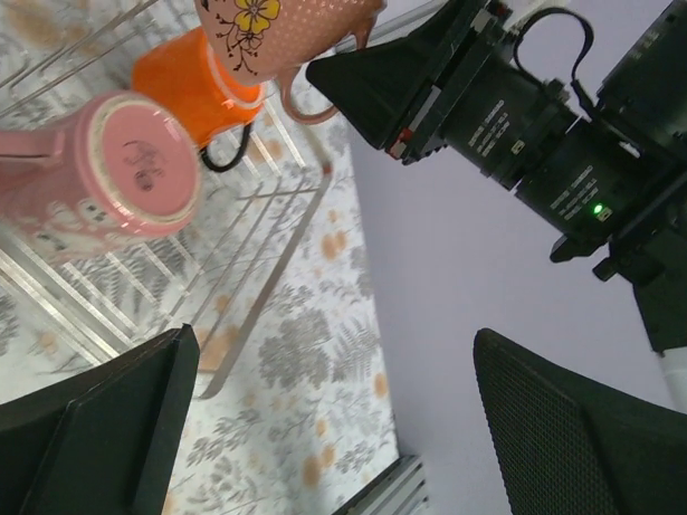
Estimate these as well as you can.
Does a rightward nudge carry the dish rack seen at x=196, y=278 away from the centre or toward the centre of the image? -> toward the centre
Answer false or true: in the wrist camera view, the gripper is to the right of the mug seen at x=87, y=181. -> true
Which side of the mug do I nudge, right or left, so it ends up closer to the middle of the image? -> left
